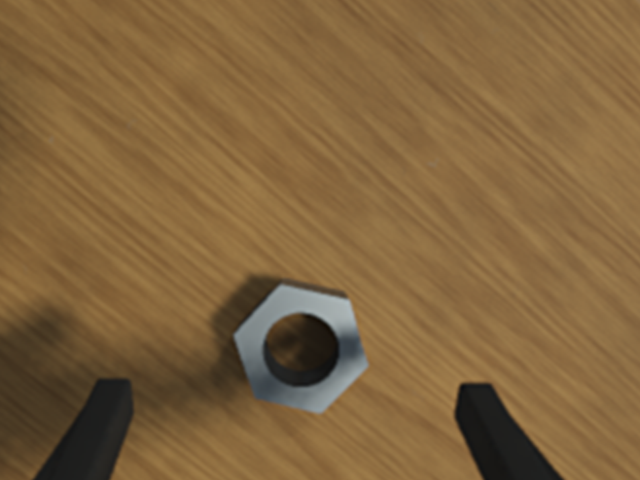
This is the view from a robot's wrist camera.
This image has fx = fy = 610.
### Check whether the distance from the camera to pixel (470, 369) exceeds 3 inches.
yes

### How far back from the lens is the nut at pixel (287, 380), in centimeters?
16.5 centimeters

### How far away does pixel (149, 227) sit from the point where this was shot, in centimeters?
17.4 centimeters

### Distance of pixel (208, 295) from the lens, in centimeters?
17.6 centimeters

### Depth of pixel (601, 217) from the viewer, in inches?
7.0 inches

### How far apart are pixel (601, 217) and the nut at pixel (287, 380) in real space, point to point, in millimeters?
98 millimeters

